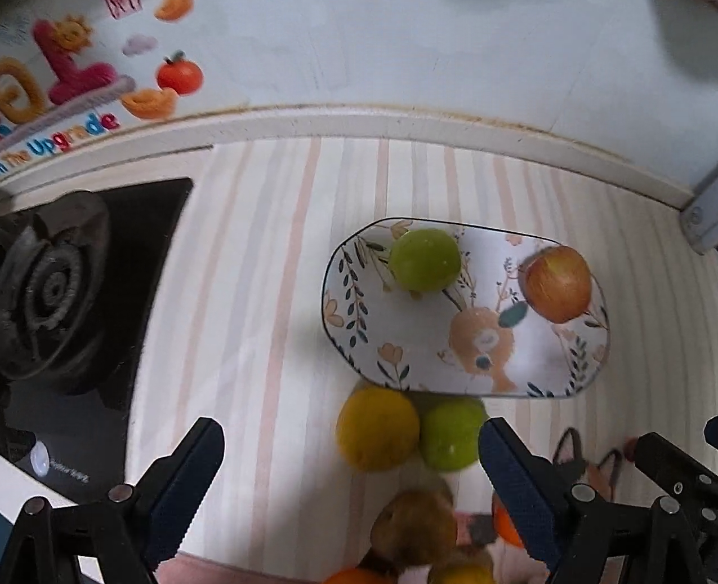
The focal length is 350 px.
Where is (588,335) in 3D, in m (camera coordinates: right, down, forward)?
(0.228, 0.038, 0.286)

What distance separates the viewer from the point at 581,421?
0.881 ft

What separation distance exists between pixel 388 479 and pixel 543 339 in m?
0.19

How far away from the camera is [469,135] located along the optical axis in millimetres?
377

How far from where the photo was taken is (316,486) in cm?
25.3

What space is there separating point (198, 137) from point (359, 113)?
21.3cm

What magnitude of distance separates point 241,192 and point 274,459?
28.6 cm

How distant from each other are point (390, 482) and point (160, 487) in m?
0.23

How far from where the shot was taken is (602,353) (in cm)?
26.6

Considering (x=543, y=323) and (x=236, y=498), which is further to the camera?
(x=543, y=323)

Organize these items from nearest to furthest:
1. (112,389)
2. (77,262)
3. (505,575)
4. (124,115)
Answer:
(505,575)
(112,389)
(77,262)
(124,115)

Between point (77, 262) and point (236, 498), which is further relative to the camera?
point (77, 262)

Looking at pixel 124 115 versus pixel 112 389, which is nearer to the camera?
pixel 112 389

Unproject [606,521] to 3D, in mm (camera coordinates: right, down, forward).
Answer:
(60, 52, 52)

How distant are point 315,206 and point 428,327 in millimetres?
174

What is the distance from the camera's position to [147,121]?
1.207 ft

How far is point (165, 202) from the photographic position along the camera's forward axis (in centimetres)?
36.8

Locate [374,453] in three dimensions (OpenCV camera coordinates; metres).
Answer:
(0.011, 0.109, 0.215)

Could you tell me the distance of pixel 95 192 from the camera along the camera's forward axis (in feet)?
1.25

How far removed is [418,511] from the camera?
19.9 centimetres

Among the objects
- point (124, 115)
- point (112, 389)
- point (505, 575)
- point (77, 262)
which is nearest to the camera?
point (505, 575)

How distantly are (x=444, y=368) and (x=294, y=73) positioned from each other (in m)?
0.34

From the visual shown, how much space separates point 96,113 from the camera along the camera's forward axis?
0.33 meters
